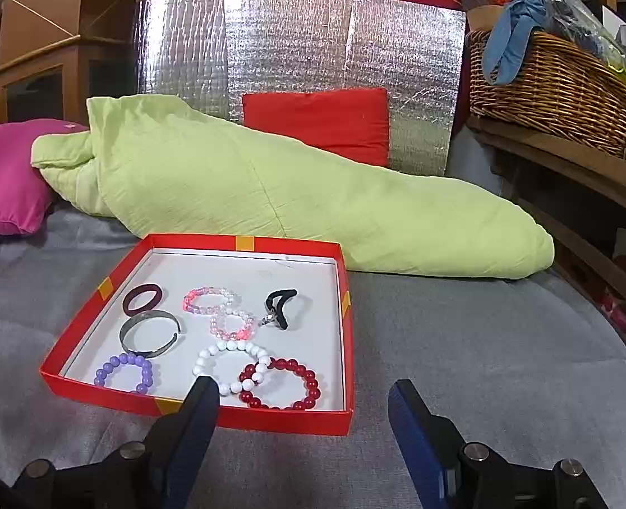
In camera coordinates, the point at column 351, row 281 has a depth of 432 mm.
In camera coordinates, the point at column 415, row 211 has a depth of 452 mm.
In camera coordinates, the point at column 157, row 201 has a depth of 442 mm.
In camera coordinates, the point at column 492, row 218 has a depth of 449 mm.
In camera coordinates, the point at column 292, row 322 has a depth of 338 mm.
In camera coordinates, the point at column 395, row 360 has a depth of 306 mm.
